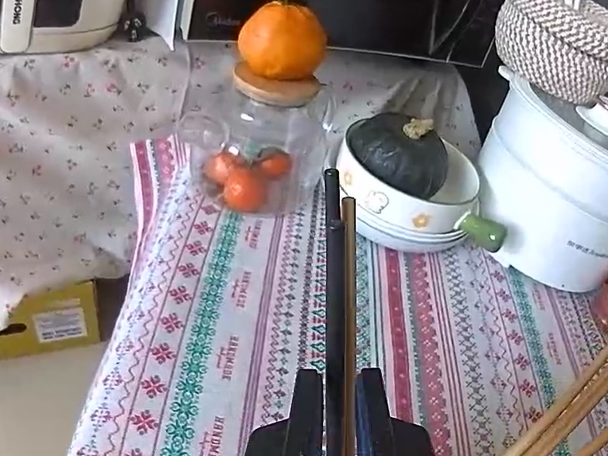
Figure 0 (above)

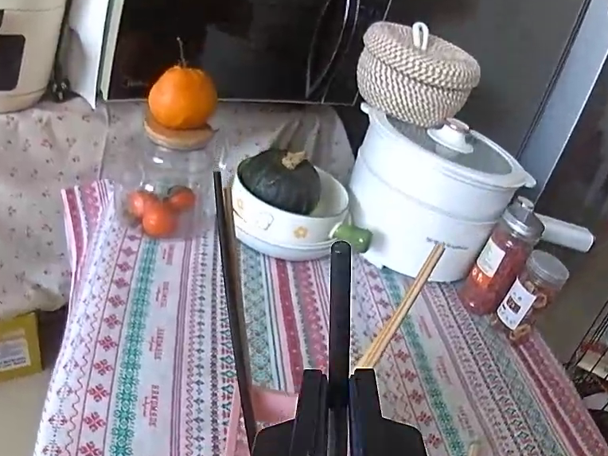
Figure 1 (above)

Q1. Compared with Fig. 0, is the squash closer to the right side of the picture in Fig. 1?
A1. no

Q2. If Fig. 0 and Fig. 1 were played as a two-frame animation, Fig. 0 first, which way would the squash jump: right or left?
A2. left

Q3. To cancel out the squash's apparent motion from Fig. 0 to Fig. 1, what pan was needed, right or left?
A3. left

